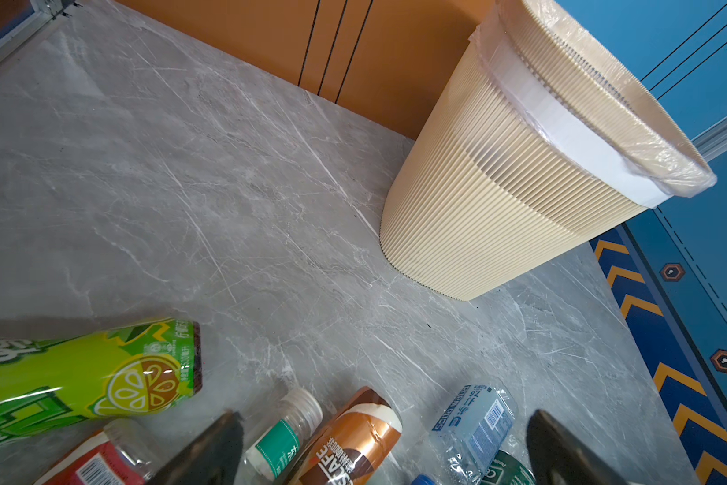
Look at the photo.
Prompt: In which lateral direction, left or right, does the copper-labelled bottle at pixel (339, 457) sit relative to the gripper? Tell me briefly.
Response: Left, judging by the image.

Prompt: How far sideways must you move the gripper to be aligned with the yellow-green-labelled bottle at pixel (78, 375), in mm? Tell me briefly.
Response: Estimate: 200 mm left.

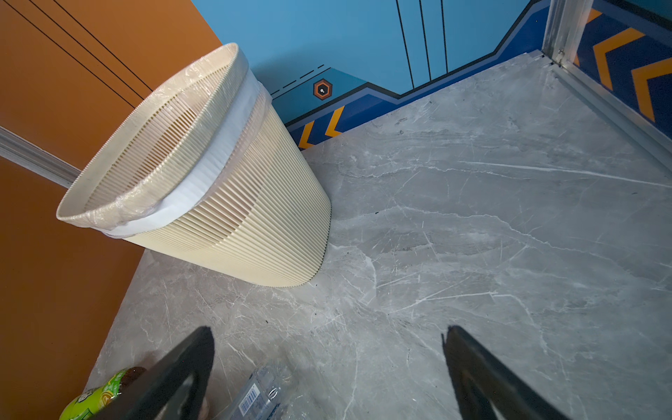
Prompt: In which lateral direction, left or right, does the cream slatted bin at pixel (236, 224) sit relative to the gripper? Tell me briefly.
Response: Left, judging by the image.

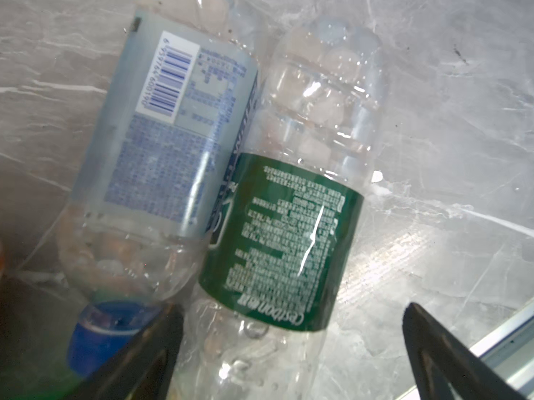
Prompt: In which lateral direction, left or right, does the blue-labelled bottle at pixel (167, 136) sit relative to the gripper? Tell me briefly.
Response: Left, judging by the image.

